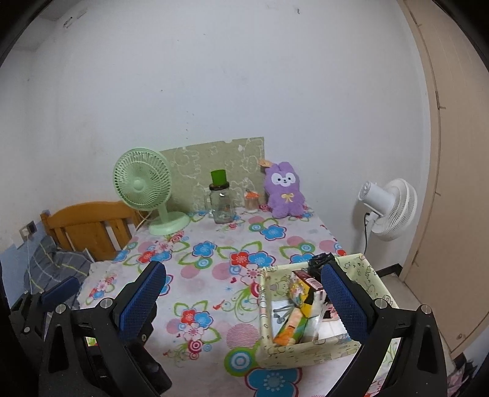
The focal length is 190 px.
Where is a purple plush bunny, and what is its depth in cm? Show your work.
Location: (286, 200)
Edges: (268, 193), (299, 187)
Size in pixels = √((299 − 268)² + (193 − 187)²) = 32 px
Actual size ≈ 11.8 cm
Distance from the camera = focal length × actual size / size in pixels = 190 × 11.8 / 32 = 70.1 cm
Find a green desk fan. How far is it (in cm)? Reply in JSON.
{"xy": [141, 174], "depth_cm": 50.8}
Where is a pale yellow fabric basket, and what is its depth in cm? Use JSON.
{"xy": [270, 356], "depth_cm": 16.2}
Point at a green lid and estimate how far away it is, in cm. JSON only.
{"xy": [218, 175], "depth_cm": 62.6}
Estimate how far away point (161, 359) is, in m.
0.227
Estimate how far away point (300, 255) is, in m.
0.467
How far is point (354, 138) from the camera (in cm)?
69.7
